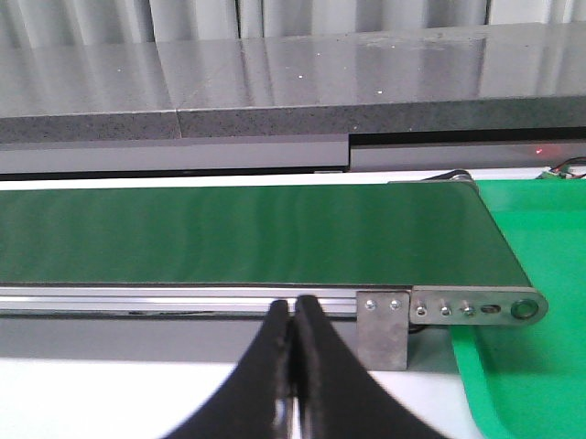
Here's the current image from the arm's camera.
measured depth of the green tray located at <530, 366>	30.9 centimetres
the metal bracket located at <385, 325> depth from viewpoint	29.9 centimetres
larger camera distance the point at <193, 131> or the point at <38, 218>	the point at <193, 131>
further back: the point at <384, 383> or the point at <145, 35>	the point at <145, 35>
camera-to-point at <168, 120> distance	59.7 centimetres
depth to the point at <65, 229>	38.3 centimetres
